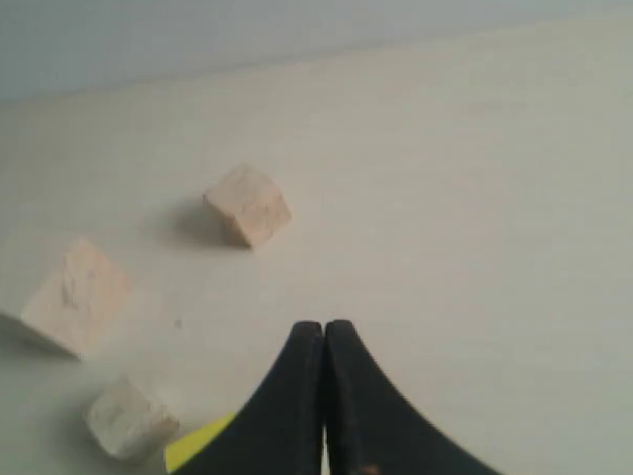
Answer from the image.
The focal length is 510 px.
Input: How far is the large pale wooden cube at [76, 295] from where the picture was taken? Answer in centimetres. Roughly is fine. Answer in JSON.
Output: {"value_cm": 41}
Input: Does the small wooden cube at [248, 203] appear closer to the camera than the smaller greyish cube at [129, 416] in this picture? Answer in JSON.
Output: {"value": false}
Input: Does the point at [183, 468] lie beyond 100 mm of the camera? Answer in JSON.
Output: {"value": false}
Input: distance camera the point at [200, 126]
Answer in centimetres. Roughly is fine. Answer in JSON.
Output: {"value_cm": 60}
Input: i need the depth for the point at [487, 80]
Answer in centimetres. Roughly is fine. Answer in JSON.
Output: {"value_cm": 51}
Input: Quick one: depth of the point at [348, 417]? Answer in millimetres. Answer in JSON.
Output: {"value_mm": 79}
